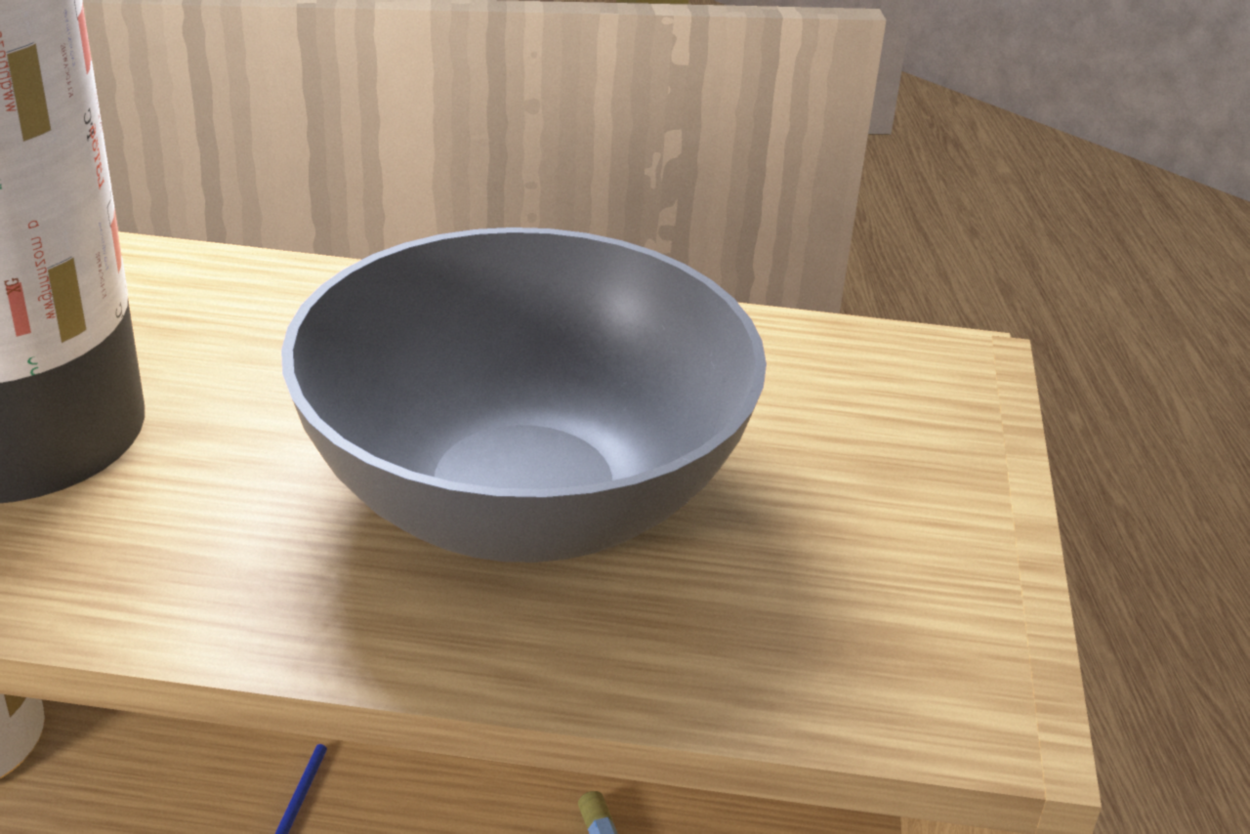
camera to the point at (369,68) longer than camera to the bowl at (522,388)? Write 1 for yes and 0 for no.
1
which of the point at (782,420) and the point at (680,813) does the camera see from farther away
point at (680,813)
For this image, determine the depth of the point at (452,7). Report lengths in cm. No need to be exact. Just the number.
100
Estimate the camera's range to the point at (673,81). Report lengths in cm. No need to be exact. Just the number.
104
